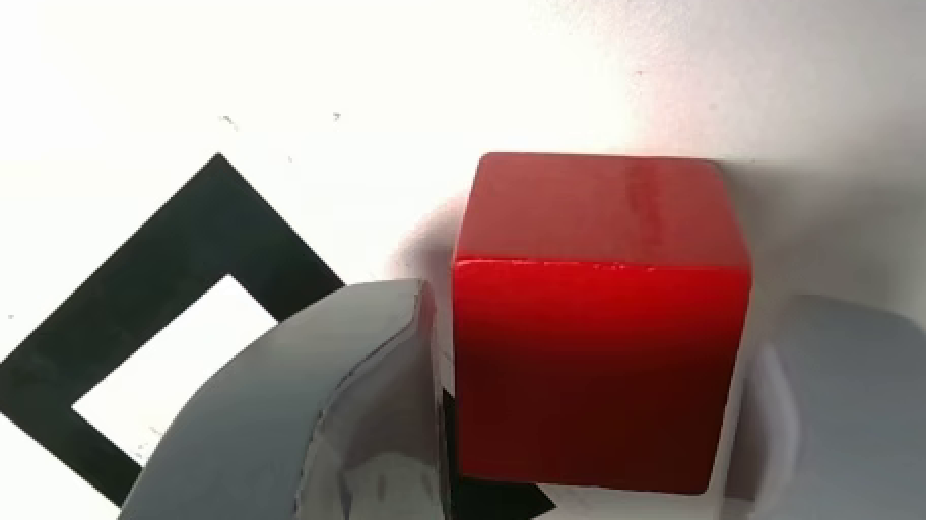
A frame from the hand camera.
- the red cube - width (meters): 0.038
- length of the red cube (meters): 0.054
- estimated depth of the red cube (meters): 0.103
